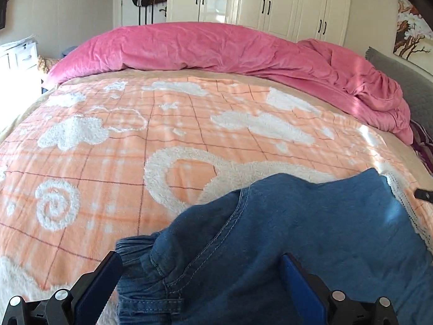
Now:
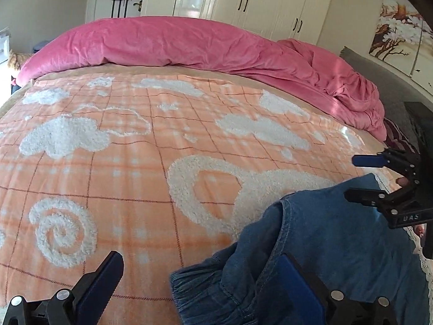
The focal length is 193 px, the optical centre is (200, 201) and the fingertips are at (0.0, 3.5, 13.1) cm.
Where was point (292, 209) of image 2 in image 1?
[249, 196]
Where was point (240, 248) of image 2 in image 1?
[173, 224]
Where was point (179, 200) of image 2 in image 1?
[149, 184]
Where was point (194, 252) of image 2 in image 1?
[150, 228]
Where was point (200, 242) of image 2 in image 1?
[158, 220]
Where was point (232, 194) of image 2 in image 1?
[204, 180]
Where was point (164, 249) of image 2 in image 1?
[126, 223]
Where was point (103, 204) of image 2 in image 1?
[89, 185]
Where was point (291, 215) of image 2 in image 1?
[246, 201]
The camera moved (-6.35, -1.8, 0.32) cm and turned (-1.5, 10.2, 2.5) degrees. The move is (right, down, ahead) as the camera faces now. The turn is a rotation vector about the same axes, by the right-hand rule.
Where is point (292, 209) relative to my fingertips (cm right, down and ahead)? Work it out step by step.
Same point in image 1: (249, 196)
Lens distortion: too large to triangulate
Depth by eye: about 14.9 cm
Right of the camera: about 7.7 cm
Down from the camera: about 0.7 cm
From the fingertips = (right, down, depth) - fingertips = (7.7, 0.7, 14.9) - (0.0, 3.5, 13.1) = (7.7, -2.8, 1.8) cm
Is that point where the fingertips would close? no
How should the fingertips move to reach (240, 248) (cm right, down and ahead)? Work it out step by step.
Same point in image 1: (173, 224)
Lens distortion: small
With the camera's turn undone = (173, 224) rotated by (1.5, -10.2, -2.5) degrees = (138, 222)
Disparity in x = 138 - 240 = -102 px
Pixels from centre = 138 - 200 = -62 px
Depth = (focal length * move right - pixels from centre * move ahead) / disparity = (193 * (-6.35) - (-62) * 0.32) / (-102) = (-1225.55 - (-19.84)) / (-102) = -1205.71 / (-102) = 11.8 cm
Right of the camera: about 2.6 cm
Down from the camera: about 3.0 cm
From the fingertips = (right, down, depth) - fingertips = (2.6, 3.0, 11.8) - (0.0, 3.5, 13.1) = (2.6, -0.5, -1.3) cm
Is that point where the fingertips would close? maybe
